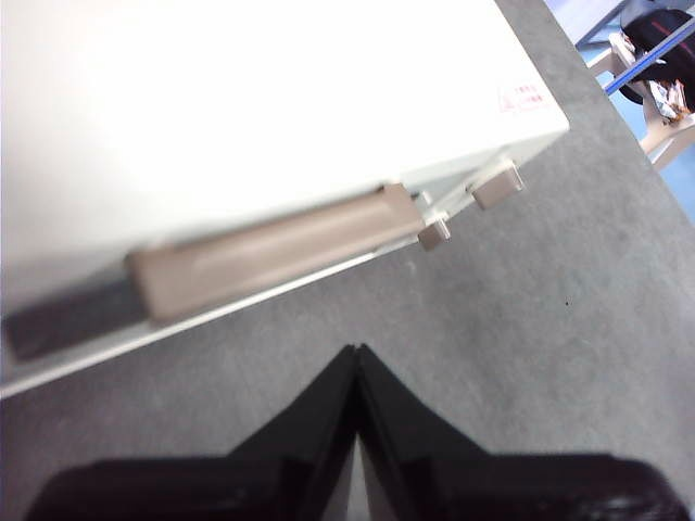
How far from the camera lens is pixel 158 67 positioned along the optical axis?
0.196m

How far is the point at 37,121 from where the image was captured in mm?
167

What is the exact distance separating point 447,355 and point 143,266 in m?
0.344

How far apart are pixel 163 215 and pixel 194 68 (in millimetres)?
69

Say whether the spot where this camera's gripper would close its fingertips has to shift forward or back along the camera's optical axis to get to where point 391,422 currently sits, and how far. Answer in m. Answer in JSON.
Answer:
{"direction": "back", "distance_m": 0.035}

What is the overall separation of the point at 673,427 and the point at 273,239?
58.6cm

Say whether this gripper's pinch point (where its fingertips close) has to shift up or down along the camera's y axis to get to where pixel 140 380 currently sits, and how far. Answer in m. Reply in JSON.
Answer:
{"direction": "down", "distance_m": 0.052}

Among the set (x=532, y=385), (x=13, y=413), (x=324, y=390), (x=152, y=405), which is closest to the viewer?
(x=324, y=390)

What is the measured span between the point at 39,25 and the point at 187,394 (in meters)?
0.247

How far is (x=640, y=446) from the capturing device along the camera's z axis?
1.765ft

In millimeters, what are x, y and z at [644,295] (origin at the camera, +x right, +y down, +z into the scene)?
(378, 45, 650)

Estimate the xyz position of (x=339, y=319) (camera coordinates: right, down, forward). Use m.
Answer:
(-0.014, 0.051, 0.428)

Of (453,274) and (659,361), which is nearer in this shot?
(453,274)

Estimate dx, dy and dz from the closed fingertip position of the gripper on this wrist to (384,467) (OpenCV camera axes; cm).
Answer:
(0.4, 0.6, -3.9)

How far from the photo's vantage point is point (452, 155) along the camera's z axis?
0.827 ft

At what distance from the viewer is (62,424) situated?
12.13 inches

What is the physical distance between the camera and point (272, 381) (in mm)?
379

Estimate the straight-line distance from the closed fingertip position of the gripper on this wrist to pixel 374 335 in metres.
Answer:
0.317

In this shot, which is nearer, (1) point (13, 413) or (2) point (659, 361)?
(1) point (13, 413)

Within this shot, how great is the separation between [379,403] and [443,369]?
0.378m

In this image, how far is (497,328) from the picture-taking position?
0.511 metres

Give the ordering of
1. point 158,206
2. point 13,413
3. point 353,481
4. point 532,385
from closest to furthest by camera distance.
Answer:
point 158,206
point 13,413
point 353,481
point 532,385

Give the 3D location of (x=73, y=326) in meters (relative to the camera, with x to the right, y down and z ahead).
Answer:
(-0.127, 0.029, 0.224)

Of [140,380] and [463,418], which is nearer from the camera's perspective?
[140,380]

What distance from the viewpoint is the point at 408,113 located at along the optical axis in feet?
0.811

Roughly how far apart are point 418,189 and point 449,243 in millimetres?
261

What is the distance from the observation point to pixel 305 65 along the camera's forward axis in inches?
9.06
